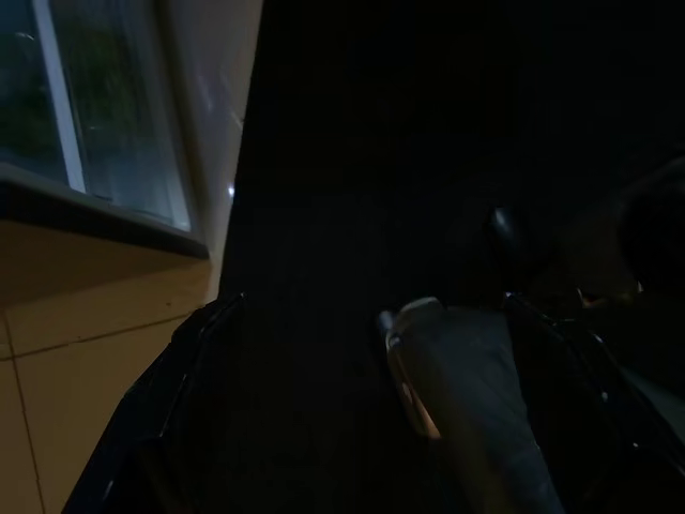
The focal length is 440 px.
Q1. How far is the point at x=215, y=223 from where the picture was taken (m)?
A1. 0.715 meters

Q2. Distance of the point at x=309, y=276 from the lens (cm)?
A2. 70.6 centimeters

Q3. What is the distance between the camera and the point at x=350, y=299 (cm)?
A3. 70.2 centimeters

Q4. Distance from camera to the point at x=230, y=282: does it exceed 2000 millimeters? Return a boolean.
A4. False

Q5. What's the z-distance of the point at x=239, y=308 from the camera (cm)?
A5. 9.9 centimeters

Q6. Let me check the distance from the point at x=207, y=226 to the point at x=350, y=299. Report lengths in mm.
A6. 261 millimeters

